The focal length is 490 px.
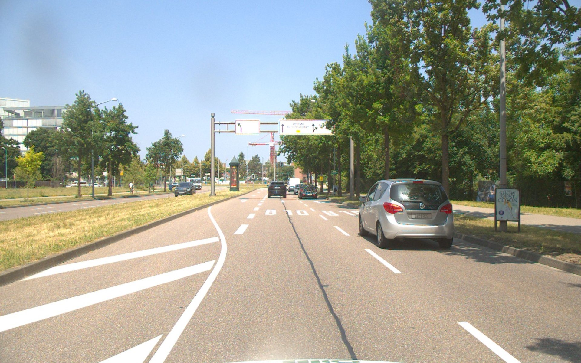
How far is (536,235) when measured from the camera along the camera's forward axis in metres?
12.4

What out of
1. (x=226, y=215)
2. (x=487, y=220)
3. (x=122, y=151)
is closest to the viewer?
(x=487, y=220)

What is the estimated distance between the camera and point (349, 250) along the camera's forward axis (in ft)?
36.2

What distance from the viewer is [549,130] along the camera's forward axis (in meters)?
28.7

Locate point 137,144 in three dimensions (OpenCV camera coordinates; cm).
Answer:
(-1895, -388, 5878)

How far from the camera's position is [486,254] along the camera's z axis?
420 inches

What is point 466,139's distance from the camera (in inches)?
1598

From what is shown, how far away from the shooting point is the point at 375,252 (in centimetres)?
1068

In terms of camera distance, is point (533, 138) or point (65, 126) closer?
point (533, 138)

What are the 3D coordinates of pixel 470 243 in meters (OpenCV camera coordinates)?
(4.46, 1.58, 12.43)

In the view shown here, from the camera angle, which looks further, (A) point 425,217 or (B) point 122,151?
(B) point 122,151

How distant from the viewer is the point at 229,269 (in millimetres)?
8638

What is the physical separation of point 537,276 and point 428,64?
35.4 feet

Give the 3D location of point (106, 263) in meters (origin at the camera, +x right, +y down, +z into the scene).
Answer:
(-3.48, 1.49, 8.99)

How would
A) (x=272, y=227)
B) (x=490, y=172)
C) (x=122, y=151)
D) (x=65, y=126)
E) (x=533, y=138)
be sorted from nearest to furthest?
1. (x=272, y=227)
2. (x=533, y=138)
3. (x=490, y=172)
4. (x=65, y=126)
5. (x=122, y=151)

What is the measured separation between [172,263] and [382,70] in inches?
848

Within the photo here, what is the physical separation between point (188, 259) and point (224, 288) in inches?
112

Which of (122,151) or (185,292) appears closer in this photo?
(185,292)

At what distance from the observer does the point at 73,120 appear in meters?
48.0

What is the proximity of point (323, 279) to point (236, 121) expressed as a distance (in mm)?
36404

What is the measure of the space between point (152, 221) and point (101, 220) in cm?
177

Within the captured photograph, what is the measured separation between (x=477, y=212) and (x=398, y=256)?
13.8 meters

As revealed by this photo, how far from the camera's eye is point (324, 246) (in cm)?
1157
